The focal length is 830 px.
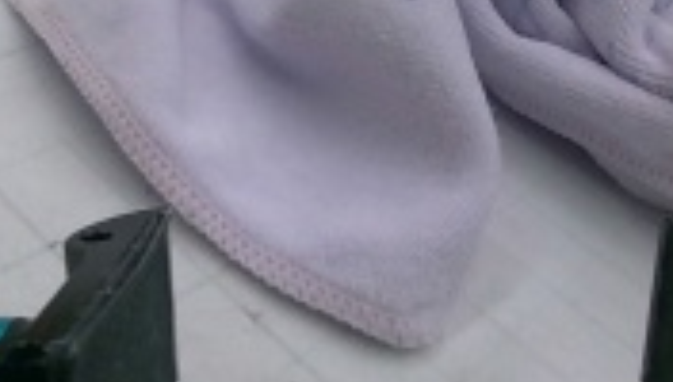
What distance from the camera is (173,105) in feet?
0.617

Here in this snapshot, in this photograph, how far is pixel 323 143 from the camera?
0.639 feet

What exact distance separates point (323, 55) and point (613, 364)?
9.3cm

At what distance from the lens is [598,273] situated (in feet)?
0.621

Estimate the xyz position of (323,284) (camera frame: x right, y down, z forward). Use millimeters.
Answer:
(-3, 19, 164)

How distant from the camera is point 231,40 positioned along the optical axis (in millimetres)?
207

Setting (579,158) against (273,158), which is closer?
(273,158)

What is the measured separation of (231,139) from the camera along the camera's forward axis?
19.0 centimetres

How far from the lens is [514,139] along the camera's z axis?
0.726 ft

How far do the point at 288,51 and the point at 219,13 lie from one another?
25mm

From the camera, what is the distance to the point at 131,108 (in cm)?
18.3

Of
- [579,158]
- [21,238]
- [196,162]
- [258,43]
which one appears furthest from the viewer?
[579,158]

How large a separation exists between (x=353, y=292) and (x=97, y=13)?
0.095m

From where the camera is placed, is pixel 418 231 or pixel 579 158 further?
pixel 579 158

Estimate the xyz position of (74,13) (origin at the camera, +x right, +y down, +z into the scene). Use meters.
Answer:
(-0.064, -0.043, 0.204)

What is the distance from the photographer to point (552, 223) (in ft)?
0.651

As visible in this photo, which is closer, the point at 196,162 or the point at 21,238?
the point at 21,238

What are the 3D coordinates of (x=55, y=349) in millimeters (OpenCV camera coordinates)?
(-23, 13, 68)

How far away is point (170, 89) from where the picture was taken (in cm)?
19.0

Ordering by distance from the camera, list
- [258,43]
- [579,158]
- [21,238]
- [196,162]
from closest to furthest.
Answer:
[21,238] < [196,162] < [258,43] < [579,158]

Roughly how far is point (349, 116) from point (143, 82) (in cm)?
4.8

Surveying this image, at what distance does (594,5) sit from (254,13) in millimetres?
88

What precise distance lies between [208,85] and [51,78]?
0.036 m
